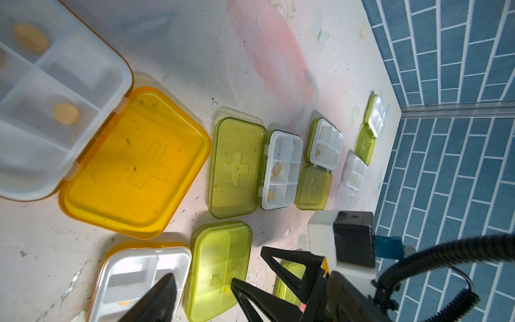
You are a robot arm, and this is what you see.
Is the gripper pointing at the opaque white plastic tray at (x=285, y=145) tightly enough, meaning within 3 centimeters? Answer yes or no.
No

